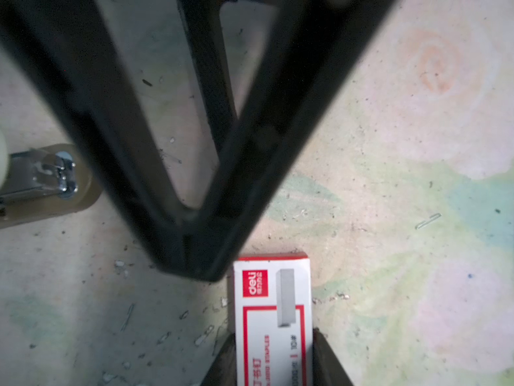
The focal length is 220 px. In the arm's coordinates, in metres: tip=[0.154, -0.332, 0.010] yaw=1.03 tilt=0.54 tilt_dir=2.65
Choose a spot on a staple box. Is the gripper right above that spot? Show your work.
Staple box: pixel (271, 307)
Going straight down, the gripper lands at: (272, 343)
Offset right in the picture ≈ 0.000 m
Offset up in the picture ≈ 0.016 m
Picture right, in the arm's axes = (cos(yaw), sin(yaw)) = (cos(1.03), sin(1.03)) = (0.515, 0.857)
Picture up, in the arm's axes = (-sin(yaw), cos(yaw)) = (-0.857, 0.515)
Move = offset right * picture right + offset up * picture up = 0.000 * (0.515, 0.857) + 0.016 * (-0.857, 0.515) = (-0.014, 0.008) m
Goal = tip + move = (0.154, -0.332) + (-0.014, 0.008) = (0.140, -0.324) m
Length of the move = sqrt((-0.014)^2 + 0.008^2) = 0.016 m
Lined up (within 0.02 m)? 0.016 < 0.02, so yes
